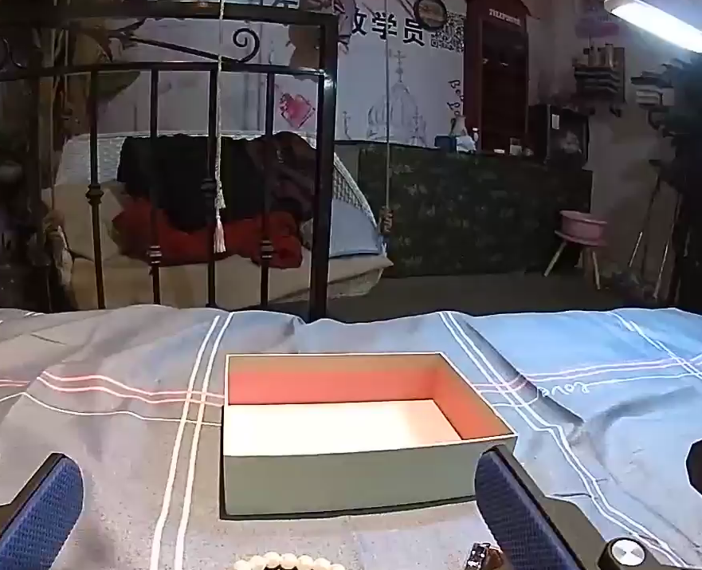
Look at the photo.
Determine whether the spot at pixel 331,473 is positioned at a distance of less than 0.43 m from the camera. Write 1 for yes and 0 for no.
1
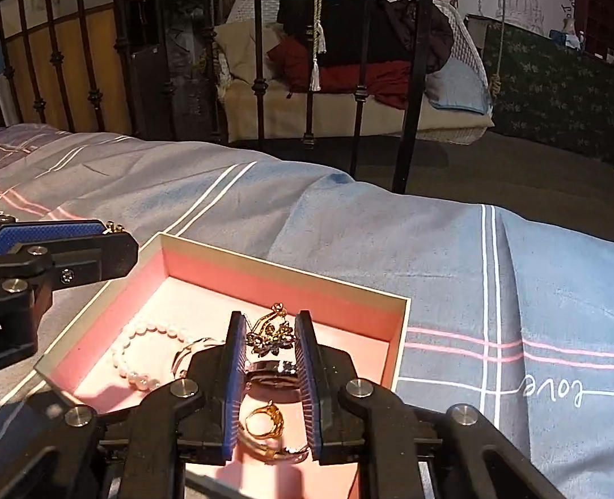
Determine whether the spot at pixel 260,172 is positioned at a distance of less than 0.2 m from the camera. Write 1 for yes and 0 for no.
0
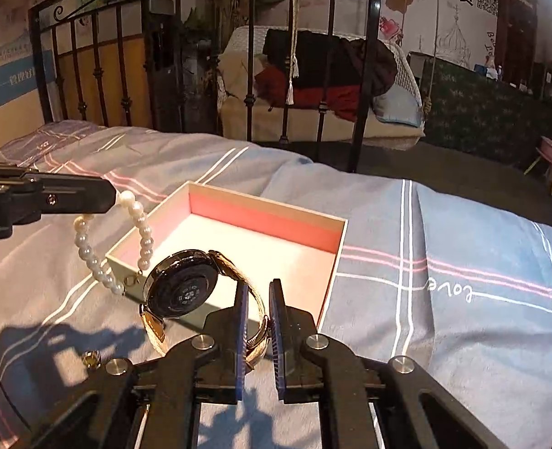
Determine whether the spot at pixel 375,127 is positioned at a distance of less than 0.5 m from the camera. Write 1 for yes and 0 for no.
0
